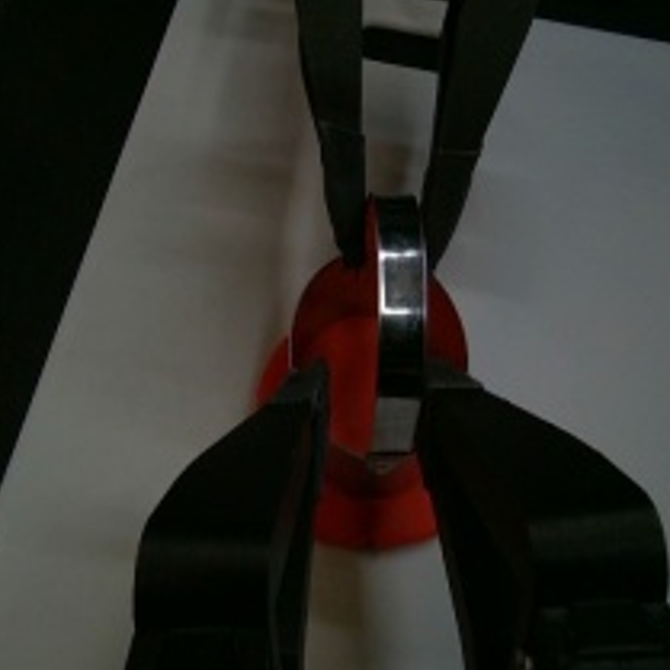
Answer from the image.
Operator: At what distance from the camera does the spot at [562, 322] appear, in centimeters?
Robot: 21.6
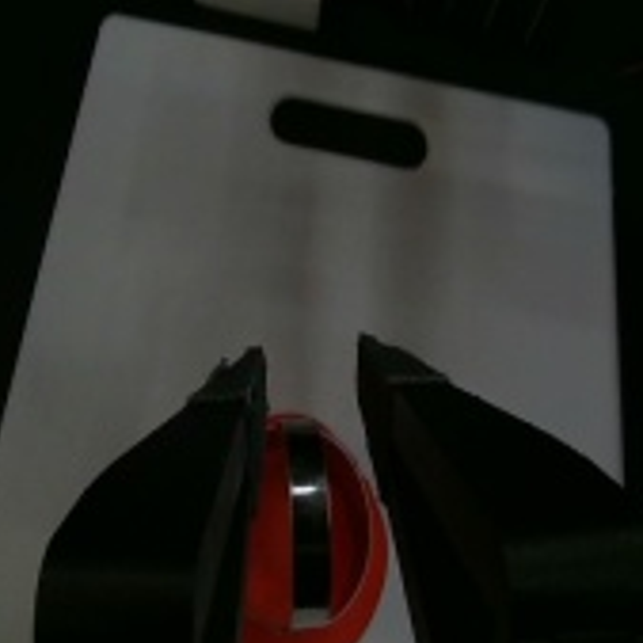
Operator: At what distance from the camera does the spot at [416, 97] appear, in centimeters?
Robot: 34.1
